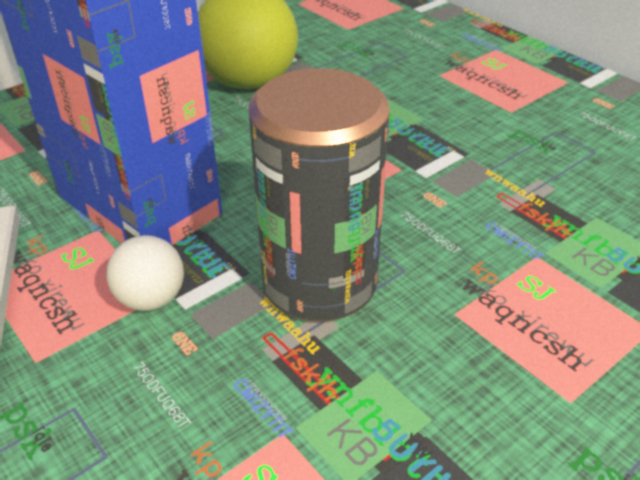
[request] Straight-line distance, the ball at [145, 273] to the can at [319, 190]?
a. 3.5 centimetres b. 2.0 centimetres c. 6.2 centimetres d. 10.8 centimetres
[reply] d
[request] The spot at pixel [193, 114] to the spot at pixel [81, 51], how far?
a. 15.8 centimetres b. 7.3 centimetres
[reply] b
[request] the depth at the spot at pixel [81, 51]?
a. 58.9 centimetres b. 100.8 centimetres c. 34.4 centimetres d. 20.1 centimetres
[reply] c
